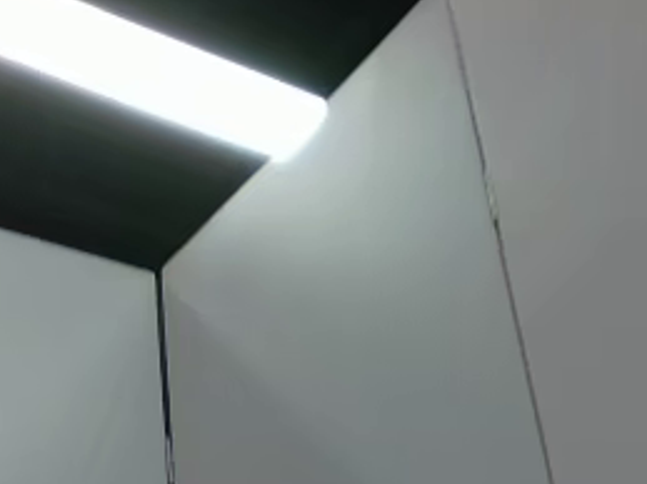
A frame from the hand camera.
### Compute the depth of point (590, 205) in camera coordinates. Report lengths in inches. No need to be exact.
The camera is 35 inches from point (590, 205).

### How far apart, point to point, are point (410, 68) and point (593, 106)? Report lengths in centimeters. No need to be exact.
22 centimeters

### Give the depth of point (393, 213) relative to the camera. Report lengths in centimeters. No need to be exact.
Point (393, 213) sits about 106 centimeters away.

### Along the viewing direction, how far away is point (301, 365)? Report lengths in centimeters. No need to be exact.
I'd estimate 111 centimeters.

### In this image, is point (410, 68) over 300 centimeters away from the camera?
no

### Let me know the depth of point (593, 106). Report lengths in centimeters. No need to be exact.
That's 91 centimeters.

